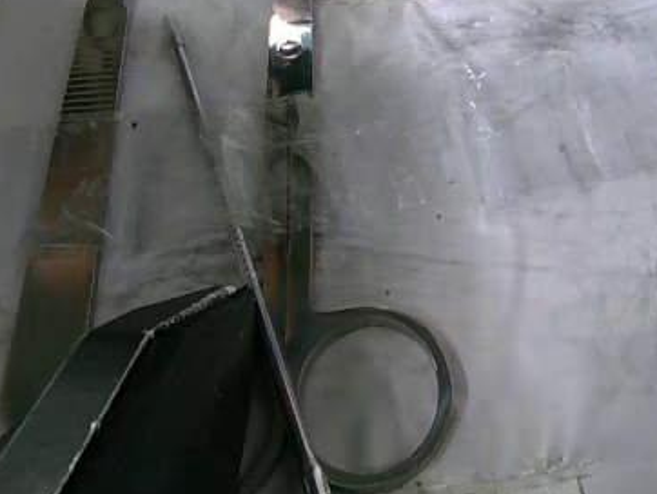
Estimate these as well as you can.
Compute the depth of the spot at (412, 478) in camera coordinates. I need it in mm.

92 millimeters

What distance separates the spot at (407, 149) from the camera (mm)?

129 millimeters

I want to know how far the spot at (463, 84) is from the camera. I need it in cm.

14 centimeters

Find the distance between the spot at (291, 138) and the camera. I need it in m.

0.13 meters

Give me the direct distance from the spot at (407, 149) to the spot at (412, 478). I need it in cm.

6 centimeters

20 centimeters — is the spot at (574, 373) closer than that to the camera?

yes

